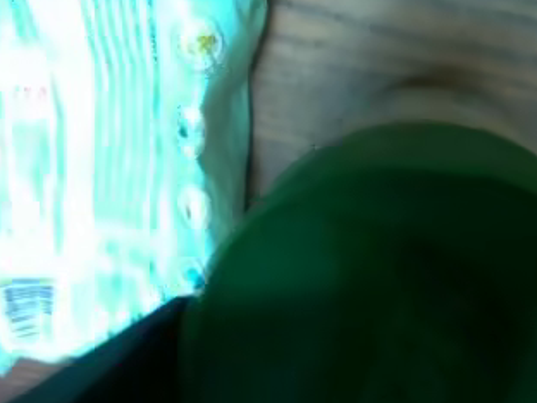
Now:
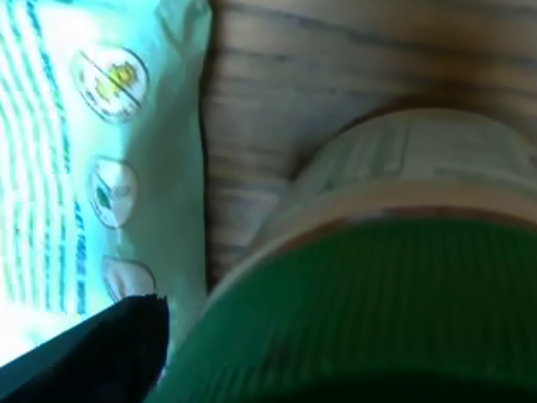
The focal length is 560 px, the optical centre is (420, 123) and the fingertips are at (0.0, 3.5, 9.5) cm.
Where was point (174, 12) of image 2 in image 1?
[245, 0]
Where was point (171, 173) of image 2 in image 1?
[229, 125]
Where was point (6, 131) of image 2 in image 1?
[111, 80]
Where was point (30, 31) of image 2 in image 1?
[143, 4]
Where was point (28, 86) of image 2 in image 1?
[134, 46]
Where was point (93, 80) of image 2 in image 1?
[187, 43]
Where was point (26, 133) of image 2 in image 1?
[127, 82]
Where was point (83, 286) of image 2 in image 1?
[156, 207]
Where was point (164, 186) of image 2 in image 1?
[224, 134]
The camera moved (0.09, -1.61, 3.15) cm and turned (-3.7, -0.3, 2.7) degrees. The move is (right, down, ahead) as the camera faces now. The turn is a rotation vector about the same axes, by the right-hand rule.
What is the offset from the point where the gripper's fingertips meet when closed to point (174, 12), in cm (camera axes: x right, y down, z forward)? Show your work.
Same point in image 1: (245, 0)
Lens distortion: small
Corrected for the turn = (245, 0) rotated by (3.7, 0.3, -2.7) degrees = (239, -30)
Shift in x = 239 - 174 = 65 px
Pixels from centre = 239 - 420 = -181 px
Depth = (focal length · move right - pixels from centre · move ahead) / shift = (560 · 0.09 - (-181) · 3.15) / 65 = (50.4 - (-570.15)) / 65 = 620.55 / 65 = 9.5 cm
Right of the camera = (x - centre x) · depth / focal length = (174 - 420) · 9.5 / 560 = -4.2 cm
Down from the camera = (y - centre y) · depth / focal length = (12 - 123) · 9.5 / 560 = -1.9 cm
Offset = (right, down, depth) - fingertips = (-4.2, -1.9, 9.5) - (0.0, 3.5, 9.5) = (-4.2, -5.4, 0.0) cm
Between the fingers? no
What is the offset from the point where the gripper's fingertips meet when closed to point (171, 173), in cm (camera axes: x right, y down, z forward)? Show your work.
Same point in image 1: (229, 125)
Lens distortion: small
Corrected for the turn = (229, 125) rotated by (3.7, 0.3, -2.7) degrees = (231, 98)
Shift in y = 98 - 173 = -75 px
Pixels from centre = 98 - 123 = -25 px
Depth = (focal length · move down - pixels from centre · move ahead) / shift = (560 · (-1.61) - (-25) · 3.15) / (-75) = (-901.6 - (-78.75)) / (-75) = -822.85 / (-75) = 11.0 cm
Right of the camera = (x - centre x) · depth / focal length = (171 - 420) · 11.0 / 560 = -4.9 cm
Down from the camera = (y - centre y) · depth / focal length = (173 - 123) · 11.0 / 560 = 1.0 cm
Offset = (right, down, depth) - fingertips = (-4.9, 1.0, 11.0) - (0.0, 3.5, 9.5) = (-4.9, -2.5, 1.5) cm
Between the fingers? no
